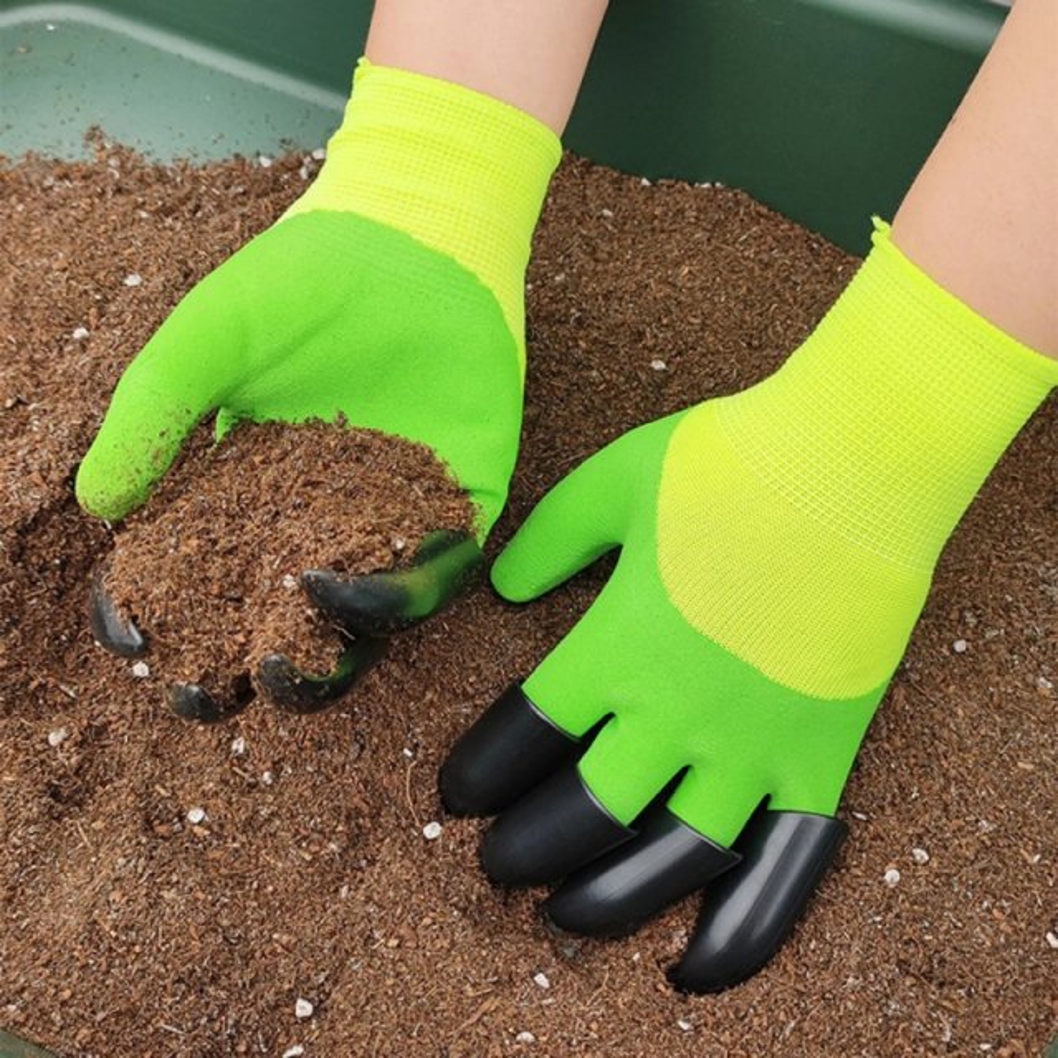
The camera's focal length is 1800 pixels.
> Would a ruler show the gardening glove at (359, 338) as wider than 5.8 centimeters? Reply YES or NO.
YES
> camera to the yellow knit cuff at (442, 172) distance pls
55.7 centimeters
